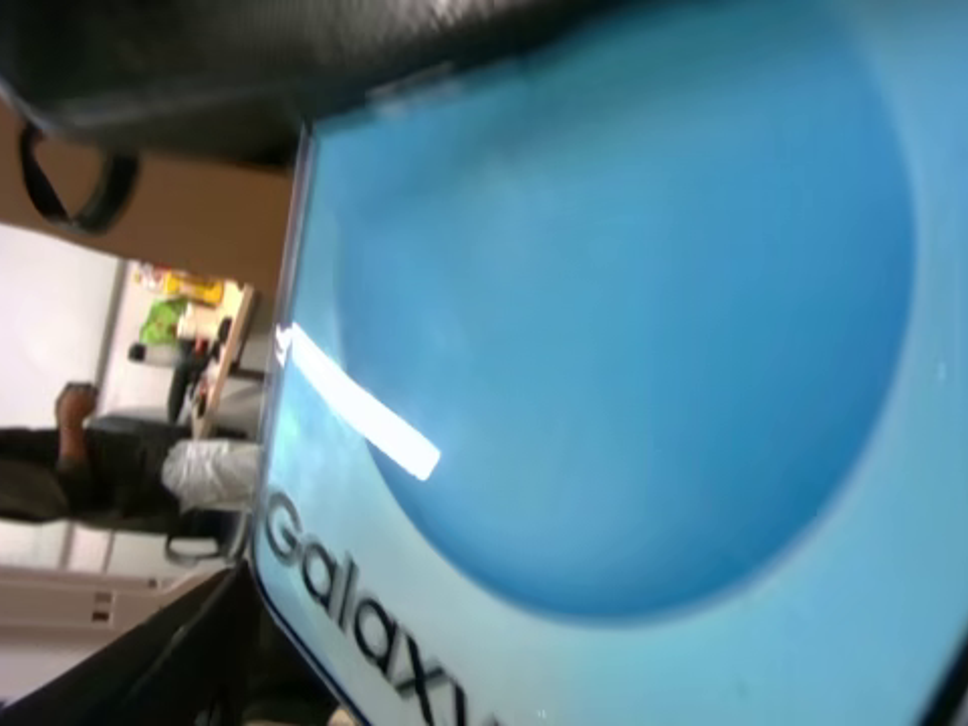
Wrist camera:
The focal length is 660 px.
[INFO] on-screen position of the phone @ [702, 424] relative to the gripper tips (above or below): above
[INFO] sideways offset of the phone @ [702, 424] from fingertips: right by 0.014 m
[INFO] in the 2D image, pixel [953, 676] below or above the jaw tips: below
